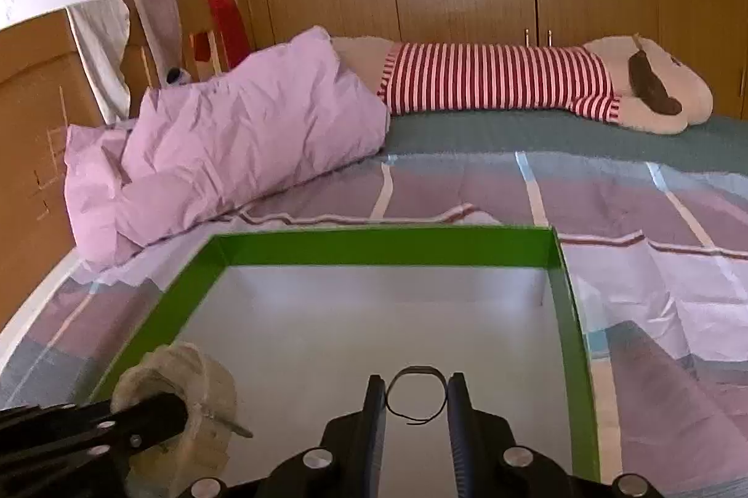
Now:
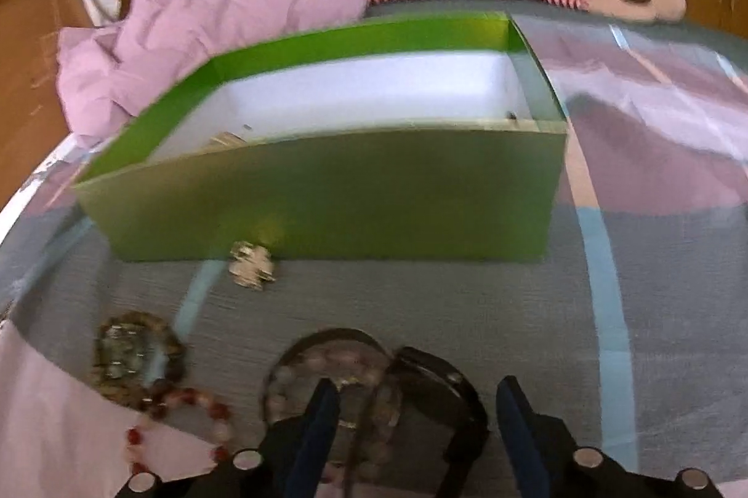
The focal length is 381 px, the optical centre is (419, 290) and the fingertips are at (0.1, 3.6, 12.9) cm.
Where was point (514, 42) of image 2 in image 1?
[553, 259]
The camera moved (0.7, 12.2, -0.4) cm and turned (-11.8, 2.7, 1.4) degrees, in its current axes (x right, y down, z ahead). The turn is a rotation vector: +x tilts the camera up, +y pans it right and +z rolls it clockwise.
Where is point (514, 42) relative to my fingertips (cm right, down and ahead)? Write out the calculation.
Same point in image 1: (553, 259)
Lens distortion: too large to triangulate
Estimated depth ≈ 22.1 cm
Right of the camera ≈ 6.7 cm
Down from the camera ≈ -17.6 cm
From the fingertips = (right, down, depth) − fingertips = (6.7, -17.6, 22.1) − (0.1, 3.6, 12.9) = (6.6, -21.2, 9.2) cm
Would closing now pinch that exact spot? no
